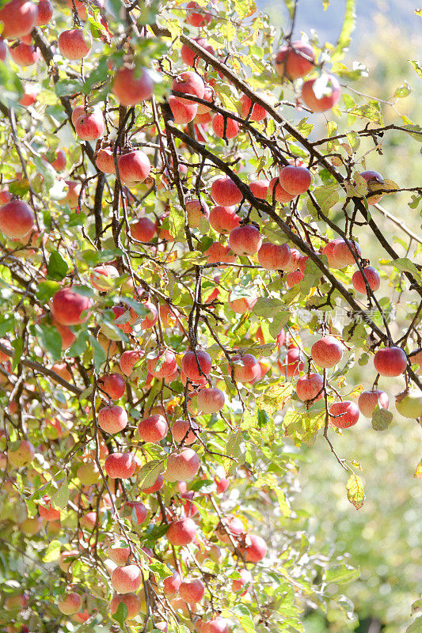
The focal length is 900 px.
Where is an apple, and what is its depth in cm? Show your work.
Location: (321, 92)
Endpoints: (305, 104), (338, 81)
Span in pixels = sqrt((338 - 305)**2 + (104 - 81)**2) = 40 px
True span ~ 8.1 cm
Depth = focal length * true span / span in pixels = 900 * 8.1 / 40 = 182.2 cm
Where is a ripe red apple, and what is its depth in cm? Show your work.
Location: (132, 85)
Endpoints: (112, 87), (153, 85)
Span in pixels = sqrt((153 - 112)**2 + (87 - 85)**2) = 41 px
True span ~ 7.4 cm
Depth = focal length * true span / span in pixels = 900 * 7.4 / 41 = 162.4 cm
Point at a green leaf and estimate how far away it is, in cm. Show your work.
Location: (96, 352)
Endpoints: (91, 334), (99, 369)
Span in pixels = sqrt((99 - 91)**2 + (369 - 334)**2) = 36 px
True span ~ 7.2 cm
Depth = focal length * true span / span in pixels = 900 * 7.2 / 36 = 180.0 cm
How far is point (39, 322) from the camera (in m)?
1.729
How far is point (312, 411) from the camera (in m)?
2.225
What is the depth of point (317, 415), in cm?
223.1
